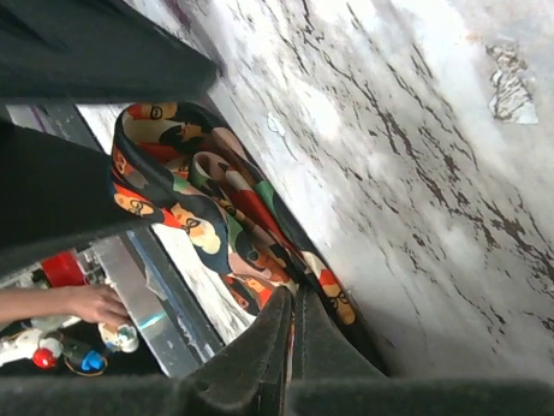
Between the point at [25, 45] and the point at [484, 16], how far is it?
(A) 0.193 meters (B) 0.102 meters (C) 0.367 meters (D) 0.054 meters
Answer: B
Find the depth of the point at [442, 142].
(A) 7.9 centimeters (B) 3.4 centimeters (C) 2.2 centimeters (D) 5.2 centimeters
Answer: A
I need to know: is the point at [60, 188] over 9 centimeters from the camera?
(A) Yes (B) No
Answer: A
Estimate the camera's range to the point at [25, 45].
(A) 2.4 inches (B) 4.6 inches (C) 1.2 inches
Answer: B
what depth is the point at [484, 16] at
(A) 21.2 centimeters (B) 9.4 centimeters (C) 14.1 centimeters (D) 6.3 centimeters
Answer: D
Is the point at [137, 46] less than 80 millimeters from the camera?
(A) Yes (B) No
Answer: B
